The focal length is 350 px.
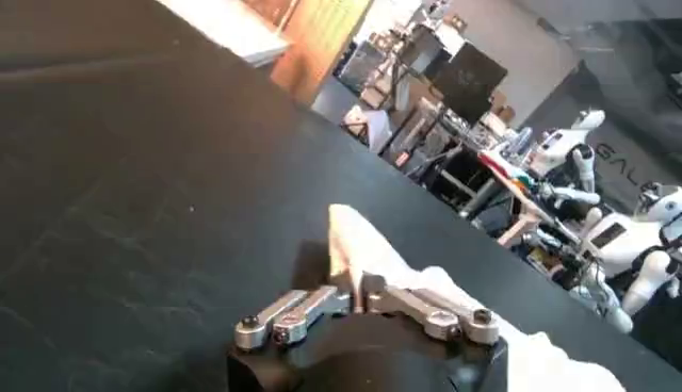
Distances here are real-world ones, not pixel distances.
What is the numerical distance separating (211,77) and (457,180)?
4.19 meters

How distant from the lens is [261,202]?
28.2 centimetres

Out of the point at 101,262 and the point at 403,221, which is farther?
the point at 403,221

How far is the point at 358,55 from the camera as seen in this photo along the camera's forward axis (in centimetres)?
585.4

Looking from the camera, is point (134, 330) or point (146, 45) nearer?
point (134, 330)

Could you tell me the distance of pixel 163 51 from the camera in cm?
39.9

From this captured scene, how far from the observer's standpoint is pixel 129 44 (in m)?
0.36

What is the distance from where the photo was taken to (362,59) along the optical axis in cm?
582.3

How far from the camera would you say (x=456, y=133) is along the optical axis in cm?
248.7

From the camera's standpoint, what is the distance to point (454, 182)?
425.8 centimetres

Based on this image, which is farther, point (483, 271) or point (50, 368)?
point (483, 271)

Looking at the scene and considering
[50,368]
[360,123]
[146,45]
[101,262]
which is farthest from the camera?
[360,123]

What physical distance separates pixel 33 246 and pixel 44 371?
2.26 inches

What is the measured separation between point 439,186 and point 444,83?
2.13 metres

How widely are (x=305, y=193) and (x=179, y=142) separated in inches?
4.70

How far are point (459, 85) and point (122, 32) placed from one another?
91.49 inches

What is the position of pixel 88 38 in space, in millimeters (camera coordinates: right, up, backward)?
(-231, 146, -323)

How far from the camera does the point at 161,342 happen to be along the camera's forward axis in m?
0.15

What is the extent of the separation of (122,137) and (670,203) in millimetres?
2444

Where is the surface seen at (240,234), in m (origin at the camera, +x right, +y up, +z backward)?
(-0.066, -0.026, -0.238)

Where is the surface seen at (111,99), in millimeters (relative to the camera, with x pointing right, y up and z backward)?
(-176, 75, -271)

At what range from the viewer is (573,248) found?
172.4 cm

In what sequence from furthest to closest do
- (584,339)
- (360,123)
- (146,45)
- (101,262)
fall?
(360,123) → (584,339) → (146,45) → (101,262)
